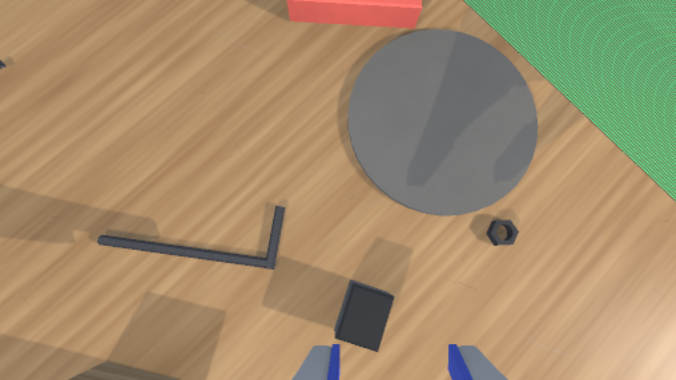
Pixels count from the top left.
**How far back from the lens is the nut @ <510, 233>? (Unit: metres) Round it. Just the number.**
0.20

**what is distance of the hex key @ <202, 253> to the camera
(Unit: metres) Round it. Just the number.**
0.20

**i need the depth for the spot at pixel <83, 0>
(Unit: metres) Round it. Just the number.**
0.22

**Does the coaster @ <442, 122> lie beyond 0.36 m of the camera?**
no

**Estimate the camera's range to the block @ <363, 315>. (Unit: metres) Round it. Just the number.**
0.18

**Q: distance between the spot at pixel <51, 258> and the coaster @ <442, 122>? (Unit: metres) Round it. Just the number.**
0.20

